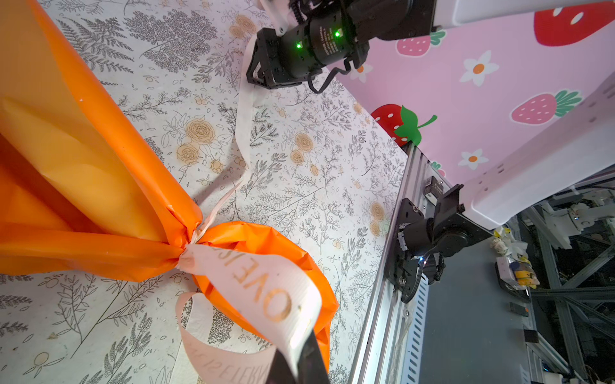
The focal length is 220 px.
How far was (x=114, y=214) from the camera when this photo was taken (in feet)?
0.536

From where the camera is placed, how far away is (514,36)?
40.9 centimetres

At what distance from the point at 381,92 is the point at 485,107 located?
0.780 ft

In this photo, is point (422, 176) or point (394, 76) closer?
point (394, 76)

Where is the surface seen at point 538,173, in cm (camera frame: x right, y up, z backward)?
(28.0, 3.1, -24.9)

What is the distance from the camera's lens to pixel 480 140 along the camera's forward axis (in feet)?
1.792

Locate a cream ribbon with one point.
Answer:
(266, 285)

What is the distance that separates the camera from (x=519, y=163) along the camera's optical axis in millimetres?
262

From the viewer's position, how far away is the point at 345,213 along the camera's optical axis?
40.2cm

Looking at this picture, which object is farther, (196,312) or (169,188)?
(196,312)

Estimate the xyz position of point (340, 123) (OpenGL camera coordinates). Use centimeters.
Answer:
(9.8, 16.6, -49.0)

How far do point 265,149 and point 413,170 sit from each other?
0.426m

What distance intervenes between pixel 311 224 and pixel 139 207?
24.0cm

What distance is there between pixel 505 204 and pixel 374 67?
42.5 cm

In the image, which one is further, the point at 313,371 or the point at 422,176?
the point at 422,176

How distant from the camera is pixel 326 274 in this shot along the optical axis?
0.339 m

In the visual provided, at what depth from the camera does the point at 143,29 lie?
324mm

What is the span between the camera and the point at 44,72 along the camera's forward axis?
95mm
